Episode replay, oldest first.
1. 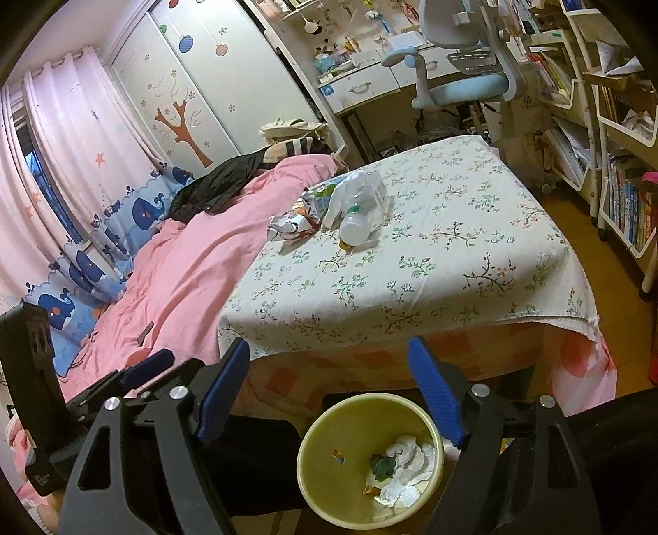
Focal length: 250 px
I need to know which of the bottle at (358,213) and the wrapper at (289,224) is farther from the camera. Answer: wrapper
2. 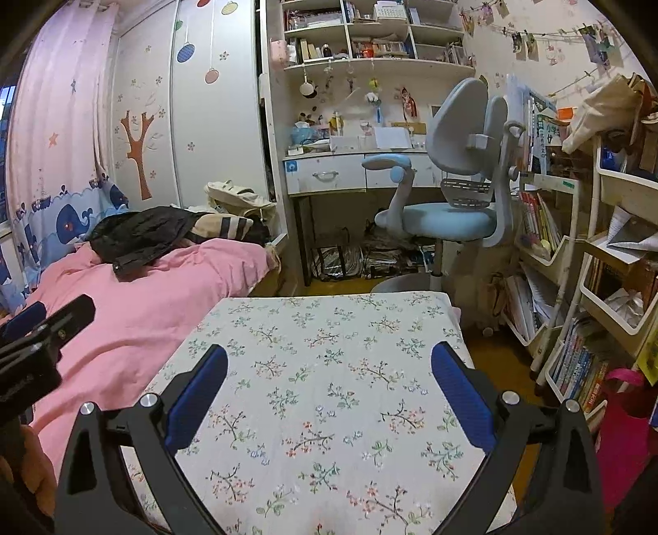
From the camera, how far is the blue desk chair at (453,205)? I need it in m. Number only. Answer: 0.657
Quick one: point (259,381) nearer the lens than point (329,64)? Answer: yes
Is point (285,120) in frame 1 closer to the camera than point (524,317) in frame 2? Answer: no
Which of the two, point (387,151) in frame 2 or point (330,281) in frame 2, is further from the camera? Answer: point (330,281) in frame 2
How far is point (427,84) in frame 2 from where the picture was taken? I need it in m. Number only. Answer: 1.308
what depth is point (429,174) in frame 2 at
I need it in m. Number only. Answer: 1.169
